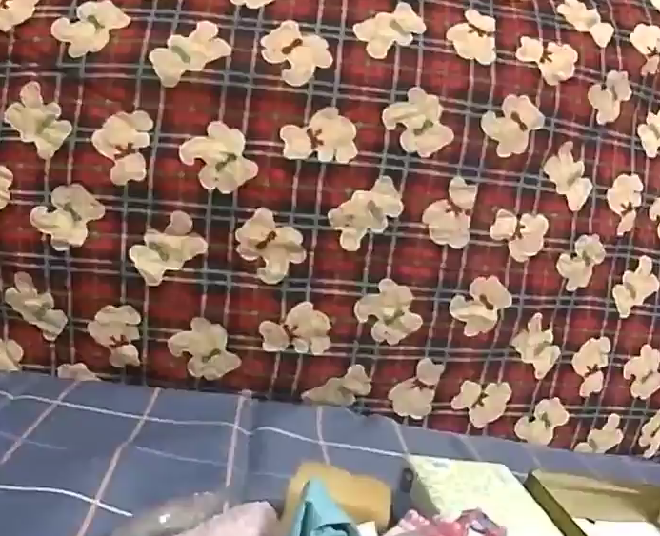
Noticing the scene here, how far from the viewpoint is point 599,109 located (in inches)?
25.07

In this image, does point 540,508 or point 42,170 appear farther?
point 42,170

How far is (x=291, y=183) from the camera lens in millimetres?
583

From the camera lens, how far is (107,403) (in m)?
0.536

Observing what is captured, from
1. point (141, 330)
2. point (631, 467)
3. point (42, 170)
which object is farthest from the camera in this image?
point (631, 467)

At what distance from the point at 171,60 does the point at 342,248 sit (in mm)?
256

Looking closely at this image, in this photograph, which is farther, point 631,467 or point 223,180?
point 631,467

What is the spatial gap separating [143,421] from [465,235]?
388 mm

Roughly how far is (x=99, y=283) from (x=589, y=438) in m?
0.637

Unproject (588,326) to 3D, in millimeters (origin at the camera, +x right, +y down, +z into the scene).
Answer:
(328, 52, 688)

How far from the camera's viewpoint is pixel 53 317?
0.575 m

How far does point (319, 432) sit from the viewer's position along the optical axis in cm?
56.7

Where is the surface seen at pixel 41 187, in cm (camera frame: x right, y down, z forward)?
(-28.4, -9.6, 54.2)

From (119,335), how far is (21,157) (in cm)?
22.0

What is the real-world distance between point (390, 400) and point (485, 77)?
1.247 feet

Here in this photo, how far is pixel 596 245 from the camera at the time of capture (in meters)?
0.665

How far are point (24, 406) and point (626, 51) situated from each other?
78.9 cm

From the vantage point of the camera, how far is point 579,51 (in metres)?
0.618

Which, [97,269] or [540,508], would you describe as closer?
[540,508]

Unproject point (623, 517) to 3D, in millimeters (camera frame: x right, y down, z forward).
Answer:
(291, 207, 470)

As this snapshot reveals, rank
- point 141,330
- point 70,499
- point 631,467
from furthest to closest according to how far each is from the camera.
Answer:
1. point 631,467
2. point 141,330
3. point 70,499

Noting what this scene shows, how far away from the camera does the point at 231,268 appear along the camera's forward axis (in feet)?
1.931

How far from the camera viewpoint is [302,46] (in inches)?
22.67
